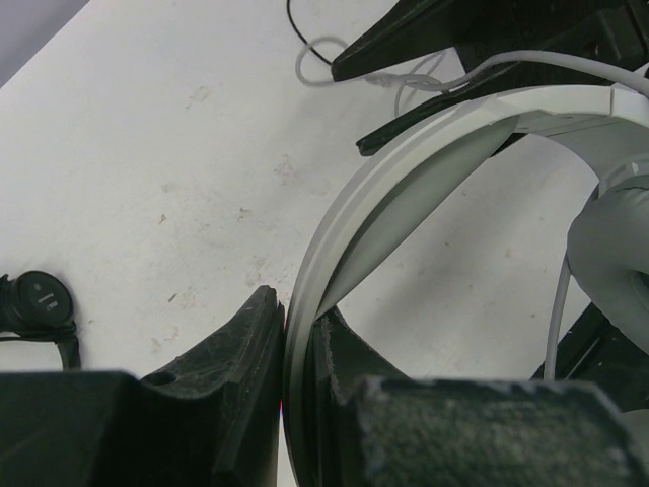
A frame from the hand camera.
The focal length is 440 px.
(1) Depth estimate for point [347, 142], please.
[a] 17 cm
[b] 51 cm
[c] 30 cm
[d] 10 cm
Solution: b
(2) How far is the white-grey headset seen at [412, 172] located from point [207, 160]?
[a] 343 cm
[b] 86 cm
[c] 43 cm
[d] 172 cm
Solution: c
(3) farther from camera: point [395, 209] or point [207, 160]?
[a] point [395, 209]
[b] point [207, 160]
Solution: b
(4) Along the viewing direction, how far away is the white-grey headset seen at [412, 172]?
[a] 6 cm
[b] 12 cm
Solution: b
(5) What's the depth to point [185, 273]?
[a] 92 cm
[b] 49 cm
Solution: b
